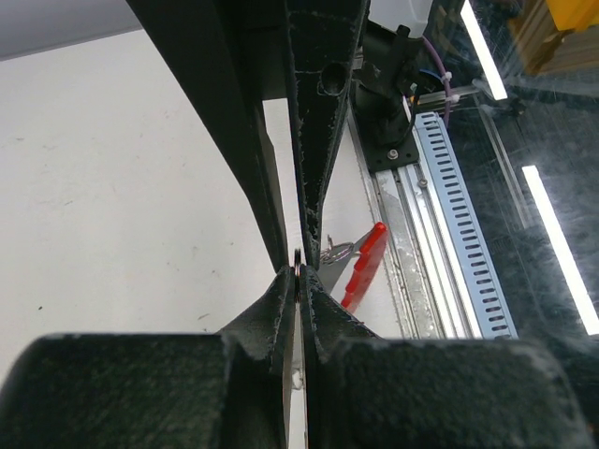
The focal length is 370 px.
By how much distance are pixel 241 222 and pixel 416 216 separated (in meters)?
0.227

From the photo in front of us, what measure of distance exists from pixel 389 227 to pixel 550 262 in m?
0.194

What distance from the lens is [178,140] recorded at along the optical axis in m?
0.536

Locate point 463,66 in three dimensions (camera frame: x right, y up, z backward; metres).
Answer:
(0.238, 0.234, -0.528)

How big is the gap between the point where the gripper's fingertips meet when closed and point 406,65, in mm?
332

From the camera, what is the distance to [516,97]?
504 millimetres

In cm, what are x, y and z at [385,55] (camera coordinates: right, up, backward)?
(9.0, 18.2, -38.4)

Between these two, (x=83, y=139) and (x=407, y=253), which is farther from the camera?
(x=83, y=139)

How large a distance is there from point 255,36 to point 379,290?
0.385 meters

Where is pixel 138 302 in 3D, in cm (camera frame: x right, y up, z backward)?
(-20.6, -9.5, -46.8)

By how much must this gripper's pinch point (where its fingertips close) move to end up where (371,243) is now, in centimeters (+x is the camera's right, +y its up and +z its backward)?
(3.8, 1.0, -4.8)

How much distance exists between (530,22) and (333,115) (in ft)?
1.997

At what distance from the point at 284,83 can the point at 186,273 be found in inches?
15.89

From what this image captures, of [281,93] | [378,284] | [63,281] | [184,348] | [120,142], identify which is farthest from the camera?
[120,142]

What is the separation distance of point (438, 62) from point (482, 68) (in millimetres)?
66

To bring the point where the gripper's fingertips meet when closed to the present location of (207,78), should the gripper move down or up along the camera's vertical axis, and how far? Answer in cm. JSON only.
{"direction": "up", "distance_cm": 5.9}

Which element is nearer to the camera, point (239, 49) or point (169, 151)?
point (239, 49)

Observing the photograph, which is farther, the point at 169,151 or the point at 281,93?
the point at 169,151

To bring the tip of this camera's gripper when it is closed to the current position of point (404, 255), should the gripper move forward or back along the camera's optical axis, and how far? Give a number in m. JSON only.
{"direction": "forward", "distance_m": 0.305}

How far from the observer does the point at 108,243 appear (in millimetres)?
497

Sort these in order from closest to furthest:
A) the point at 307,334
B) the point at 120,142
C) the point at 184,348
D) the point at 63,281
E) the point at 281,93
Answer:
the point at 184,348 → the point at 307,334 → the point at 281,93 → the point at 63,281 → the point at 120,142

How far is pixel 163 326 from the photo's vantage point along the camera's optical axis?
1.495ft

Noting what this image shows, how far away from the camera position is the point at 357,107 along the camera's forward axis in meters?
0.495

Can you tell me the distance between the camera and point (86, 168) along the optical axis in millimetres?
536

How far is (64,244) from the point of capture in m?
0.503

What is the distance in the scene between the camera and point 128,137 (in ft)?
1.788

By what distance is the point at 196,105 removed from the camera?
0.106 m
